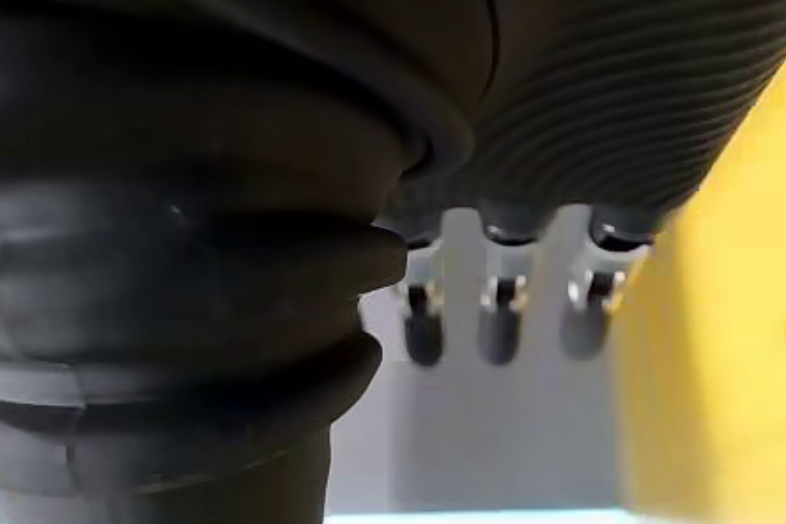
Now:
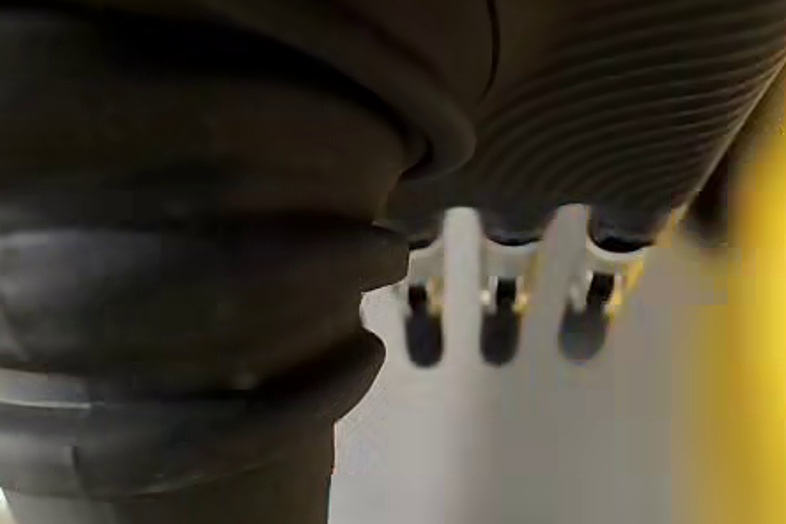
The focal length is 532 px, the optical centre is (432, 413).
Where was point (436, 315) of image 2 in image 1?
on the gripper
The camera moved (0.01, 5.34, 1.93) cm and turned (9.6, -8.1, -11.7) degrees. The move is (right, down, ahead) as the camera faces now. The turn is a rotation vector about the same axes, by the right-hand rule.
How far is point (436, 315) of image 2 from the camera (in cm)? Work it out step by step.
Match in image 1: it moves with the camera, so can't triangulate
Depth by eye ≈ 17.3 cm
